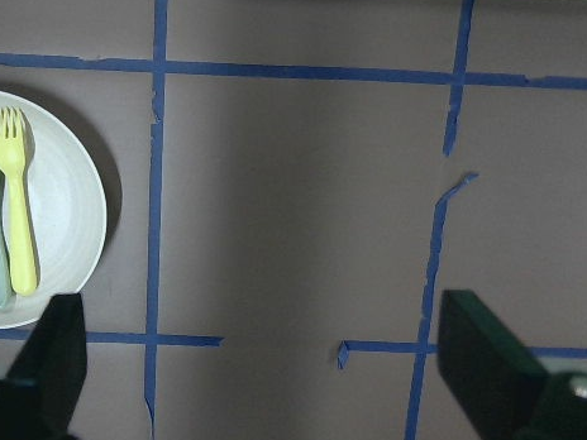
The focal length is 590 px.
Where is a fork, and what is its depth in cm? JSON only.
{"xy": [9, 134], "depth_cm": 45.4}
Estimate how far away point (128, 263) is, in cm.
50.2
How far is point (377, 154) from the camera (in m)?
0.481
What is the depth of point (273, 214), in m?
0.491
